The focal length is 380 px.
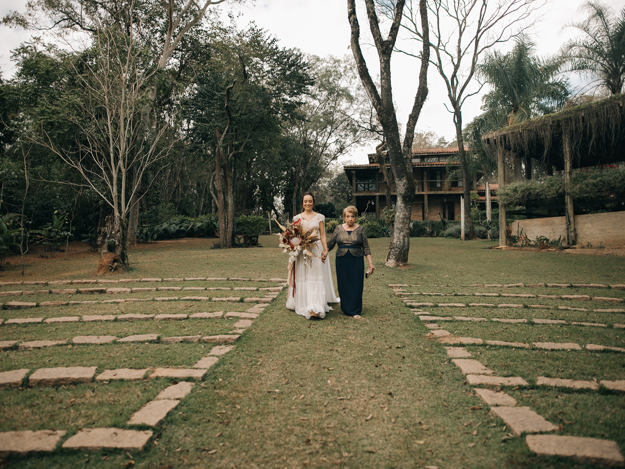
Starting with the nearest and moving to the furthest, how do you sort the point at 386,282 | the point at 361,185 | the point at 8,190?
the point at 386,282, the point at 8,190, the point at 361,185

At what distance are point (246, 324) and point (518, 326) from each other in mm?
3343

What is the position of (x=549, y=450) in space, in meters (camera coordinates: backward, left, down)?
(-2.17, -1.32, 1.20)

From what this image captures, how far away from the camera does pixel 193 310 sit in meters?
5.55

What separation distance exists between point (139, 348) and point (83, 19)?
1856 cm

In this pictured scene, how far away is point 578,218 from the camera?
1321 centimetres

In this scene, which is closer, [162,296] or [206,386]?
[206,386]

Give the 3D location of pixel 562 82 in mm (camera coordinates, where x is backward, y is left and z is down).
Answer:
(-18734, -11982, -7279)

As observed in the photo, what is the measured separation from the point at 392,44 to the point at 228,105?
773 cm

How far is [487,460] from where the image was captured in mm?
2182

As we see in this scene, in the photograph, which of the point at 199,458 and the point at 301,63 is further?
the point at 301,63

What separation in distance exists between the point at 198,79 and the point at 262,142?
3.94 m

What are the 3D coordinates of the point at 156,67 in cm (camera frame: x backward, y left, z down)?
(-1322, 542, -580)

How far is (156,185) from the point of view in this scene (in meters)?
20.5

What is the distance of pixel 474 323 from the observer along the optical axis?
4929mm

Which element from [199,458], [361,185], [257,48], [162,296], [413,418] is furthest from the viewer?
[361,185]

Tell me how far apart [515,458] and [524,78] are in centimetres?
2040

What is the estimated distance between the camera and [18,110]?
1545 centimetres

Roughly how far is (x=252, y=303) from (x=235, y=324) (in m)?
1.34

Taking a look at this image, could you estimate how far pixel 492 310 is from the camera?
565cm

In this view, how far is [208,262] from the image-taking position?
11.5 meters

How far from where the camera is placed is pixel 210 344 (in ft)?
13.4
